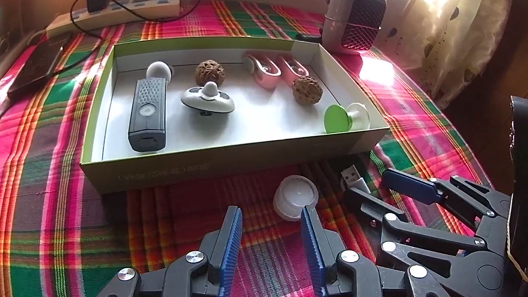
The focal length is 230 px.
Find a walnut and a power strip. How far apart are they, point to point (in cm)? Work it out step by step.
Walnut: at (306, 89), depth ≈ 21.3 cm
Power strip: at (161, 6), depth ≈ 29.0 cm
Difference across the image ≈ 27.8 cm
Depth difference = 29.0 − 21.3 = 7.7 cm
Straight-line distance = √(difference across the image² + depth difference²) = √(27.8² + 7.7²) = 28.8 cm
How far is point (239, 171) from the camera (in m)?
0.158
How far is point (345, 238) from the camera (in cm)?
15.2
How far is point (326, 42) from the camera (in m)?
0.334
